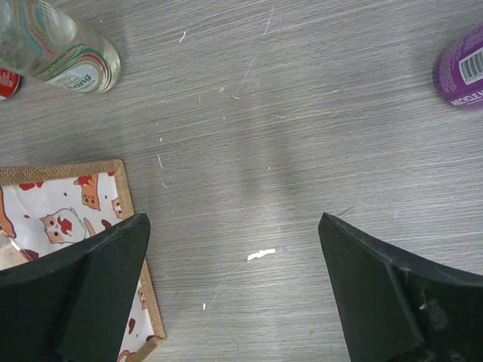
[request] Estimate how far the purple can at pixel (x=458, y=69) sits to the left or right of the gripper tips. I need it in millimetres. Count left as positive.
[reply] -171
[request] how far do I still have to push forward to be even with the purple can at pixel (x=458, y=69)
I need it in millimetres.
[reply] 128
